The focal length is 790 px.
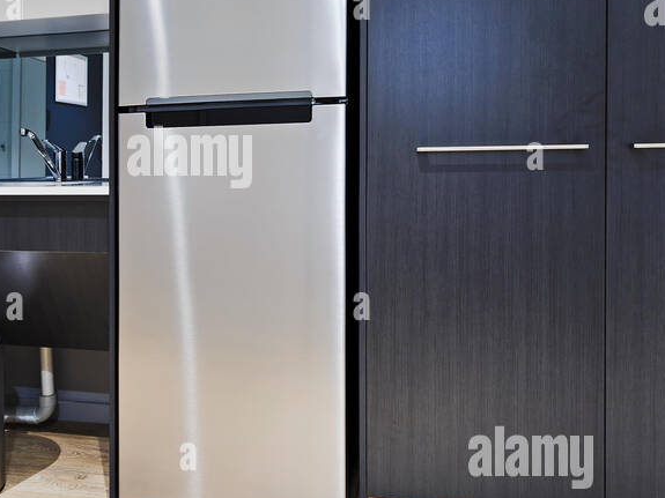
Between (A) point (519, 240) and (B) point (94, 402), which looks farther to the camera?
(B) point (94, 402)

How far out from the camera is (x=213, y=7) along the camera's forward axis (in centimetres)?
192

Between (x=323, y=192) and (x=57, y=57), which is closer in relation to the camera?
(x=323, y=192)

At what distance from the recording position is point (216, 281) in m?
1.97

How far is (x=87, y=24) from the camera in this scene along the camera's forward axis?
258 cm

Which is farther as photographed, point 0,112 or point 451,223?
point 0,112

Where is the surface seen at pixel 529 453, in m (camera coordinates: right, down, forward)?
(0.44, 0.48, 1.98)

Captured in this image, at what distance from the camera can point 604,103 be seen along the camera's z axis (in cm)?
190

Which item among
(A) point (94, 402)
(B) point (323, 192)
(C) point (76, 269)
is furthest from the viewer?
(A) point (94, 402)

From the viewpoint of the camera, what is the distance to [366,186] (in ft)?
6.50

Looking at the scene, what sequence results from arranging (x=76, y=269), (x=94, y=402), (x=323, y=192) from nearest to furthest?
(x=323, y=192) → (x=76, y=269) → (x=94, y=402)

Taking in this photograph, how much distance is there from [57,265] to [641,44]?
167cm

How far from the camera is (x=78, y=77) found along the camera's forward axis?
270 centimetres

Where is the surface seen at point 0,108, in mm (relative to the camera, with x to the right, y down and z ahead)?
(-1221, -520, 2715)

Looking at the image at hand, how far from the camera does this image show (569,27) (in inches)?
74.6

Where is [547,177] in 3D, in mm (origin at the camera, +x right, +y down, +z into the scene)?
(480, -169, 1925)

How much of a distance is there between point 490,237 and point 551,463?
545mm

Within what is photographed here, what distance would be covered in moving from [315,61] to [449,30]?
322 millimetres

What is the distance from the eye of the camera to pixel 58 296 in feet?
8.03

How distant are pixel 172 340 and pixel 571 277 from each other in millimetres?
967

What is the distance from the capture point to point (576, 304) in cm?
194

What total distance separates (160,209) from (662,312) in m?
1.19

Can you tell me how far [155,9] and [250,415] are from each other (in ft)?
3.49
